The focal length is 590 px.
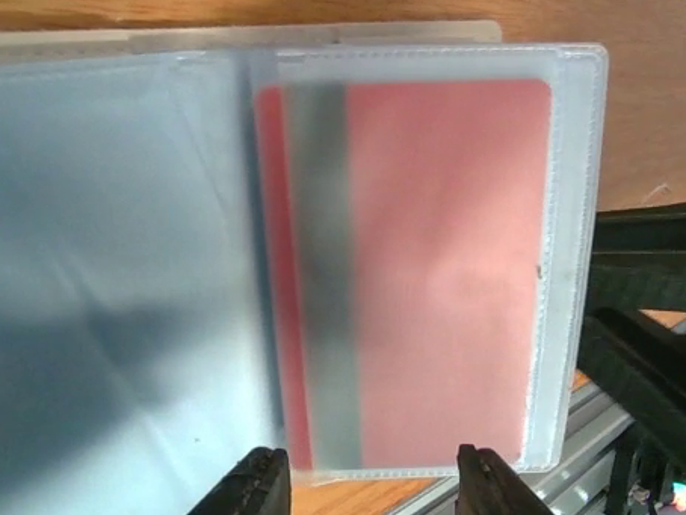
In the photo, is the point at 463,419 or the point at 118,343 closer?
the point at 118,343

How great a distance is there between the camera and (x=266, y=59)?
109 millimetres

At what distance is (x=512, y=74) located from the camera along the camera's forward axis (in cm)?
11.0

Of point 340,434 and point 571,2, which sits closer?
point 340,434

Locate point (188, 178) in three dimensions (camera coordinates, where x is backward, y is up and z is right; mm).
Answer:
(-108, 14, -28)

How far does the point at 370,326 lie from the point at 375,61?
2.08 inches

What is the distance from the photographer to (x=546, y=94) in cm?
11.0

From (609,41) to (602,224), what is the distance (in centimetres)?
9.5

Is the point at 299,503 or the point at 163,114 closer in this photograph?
the point at 163,114

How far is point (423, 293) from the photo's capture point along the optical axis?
0.122m

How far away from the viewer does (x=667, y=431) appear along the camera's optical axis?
12.3 cm

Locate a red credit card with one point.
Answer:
(443,262)

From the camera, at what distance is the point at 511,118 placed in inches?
4.40

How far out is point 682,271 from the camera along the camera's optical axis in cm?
11.3

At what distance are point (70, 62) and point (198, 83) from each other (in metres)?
0.020

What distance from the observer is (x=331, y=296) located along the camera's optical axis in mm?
122

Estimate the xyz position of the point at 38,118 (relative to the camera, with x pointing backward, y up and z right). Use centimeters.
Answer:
(-9.1, 2.1, -4.6)

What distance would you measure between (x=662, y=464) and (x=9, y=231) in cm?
36.0
